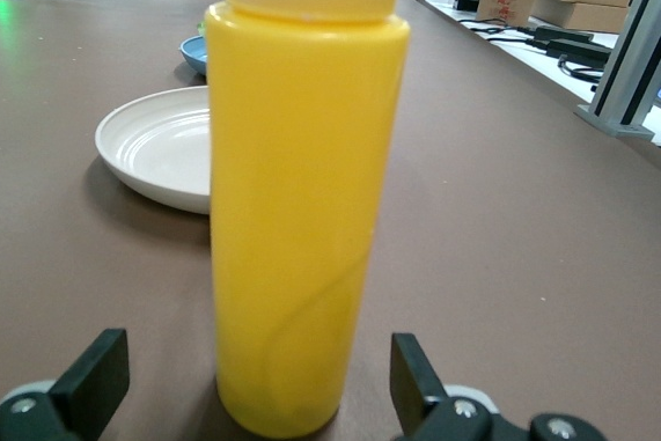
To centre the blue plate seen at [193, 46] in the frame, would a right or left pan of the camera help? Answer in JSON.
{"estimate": "left"}
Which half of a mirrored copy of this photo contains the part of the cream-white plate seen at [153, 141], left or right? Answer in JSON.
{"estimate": "right"}
